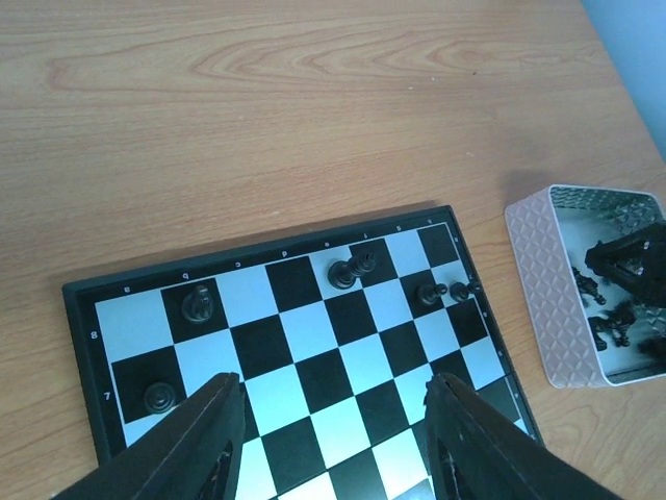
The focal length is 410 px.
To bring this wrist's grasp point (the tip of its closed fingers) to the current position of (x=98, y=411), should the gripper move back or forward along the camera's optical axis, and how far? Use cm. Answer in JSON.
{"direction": "forward", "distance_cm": 10.5}

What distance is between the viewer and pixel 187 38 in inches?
12.02

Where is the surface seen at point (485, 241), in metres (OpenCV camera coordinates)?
(0.141, -0.009, 0.368)

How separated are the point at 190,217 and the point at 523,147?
1.162ft

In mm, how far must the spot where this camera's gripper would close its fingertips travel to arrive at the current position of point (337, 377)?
166

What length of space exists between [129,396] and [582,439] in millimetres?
358

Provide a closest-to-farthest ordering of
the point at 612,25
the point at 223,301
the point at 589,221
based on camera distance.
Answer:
the point at 223,301 < the point at 589,221 < the point at 612,25

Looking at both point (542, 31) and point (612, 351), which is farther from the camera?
point (542, 31)

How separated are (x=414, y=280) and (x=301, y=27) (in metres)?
0.24

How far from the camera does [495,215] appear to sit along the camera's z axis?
1.259 feet

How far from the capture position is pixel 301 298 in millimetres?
261

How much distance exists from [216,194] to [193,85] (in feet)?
0.28

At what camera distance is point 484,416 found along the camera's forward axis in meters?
0.07

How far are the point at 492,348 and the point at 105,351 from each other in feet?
0.87

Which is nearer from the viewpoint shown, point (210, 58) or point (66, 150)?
point (66, 150)

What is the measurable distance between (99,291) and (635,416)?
462mm

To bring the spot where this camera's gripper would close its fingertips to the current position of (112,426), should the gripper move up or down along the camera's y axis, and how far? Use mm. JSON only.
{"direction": "down", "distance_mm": 52}

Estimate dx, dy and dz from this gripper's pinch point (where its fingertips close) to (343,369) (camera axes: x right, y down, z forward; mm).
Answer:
(8, 40, 163)

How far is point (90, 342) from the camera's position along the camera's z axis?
208 mm

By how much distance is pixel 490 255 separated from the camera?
0.36 metres

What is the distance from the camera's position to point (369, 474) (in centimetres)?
24.5

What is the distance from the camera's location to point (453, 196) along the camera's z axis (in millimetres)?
368

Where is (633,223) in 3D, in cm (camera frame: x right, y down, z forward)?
(33.3, -3.0, 44.1)

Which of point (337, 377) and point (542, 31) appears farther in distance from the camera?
point (542, 31)

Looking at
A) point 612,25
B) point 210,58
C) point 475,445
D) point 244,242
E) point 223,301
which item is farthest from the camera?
point 612,25

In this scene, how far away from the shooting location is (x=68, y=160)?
0.804 feet

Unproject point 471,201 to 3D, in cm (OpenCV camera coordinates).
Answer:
(13.1, -4.6, 37.6)
